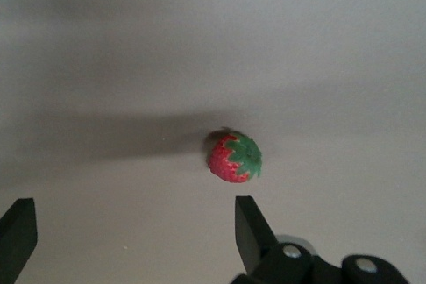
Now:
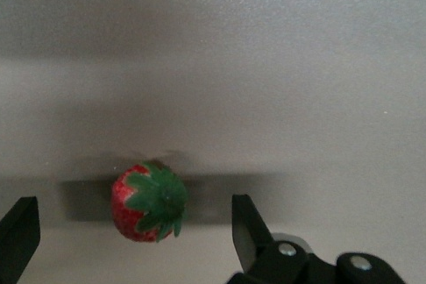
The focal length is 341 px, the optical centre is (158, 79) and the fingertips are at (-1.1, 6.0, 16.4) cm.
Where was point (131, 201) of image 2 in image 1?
[231, 158]
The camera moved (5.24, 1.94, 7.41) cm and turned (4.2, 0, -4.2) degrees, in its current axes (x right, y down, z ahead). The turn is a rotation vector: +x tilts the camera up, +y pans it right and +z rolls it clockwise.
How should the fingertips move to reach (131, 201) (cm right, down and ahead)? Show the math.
Match in image 1: (231, 158)
Lens distortion: small
Corrected for the turn = (231, 158) rotated by (-4.2, 0, 4.2) degrees = (225, 190)
Parallax in x = 225 − 131 = 94 px
Pixels from centre = 225 − 158 = 67 px
Depth = (focal length × move right − pixels from centre × move ahead) ÷ parallax = (341 × 5.24 − 67 × 7.41) ÷ 94 = (1786.84 − 496.47) ÷ 94 = 1290.37 ÷ 94 = 13.7 cm
Right of the camera = (x − centre x) × depth ÷ focal length = (131 − 158) × 13.7 ÷ 341 = -1.1 cm
Down from the camera = (y − centre y) × depth ÷ focal length = (201 − 79) × 13.7 ÷ 341 = 4.9 cm
From the fingertips = (right, down, depth) − fingertips = (-1.1, 4.9, 13.7) − (-1.1, 6.0, 16.4) = (0.0, -1.1, -2.7) cm
Is that point where the fingertips would close? maybe
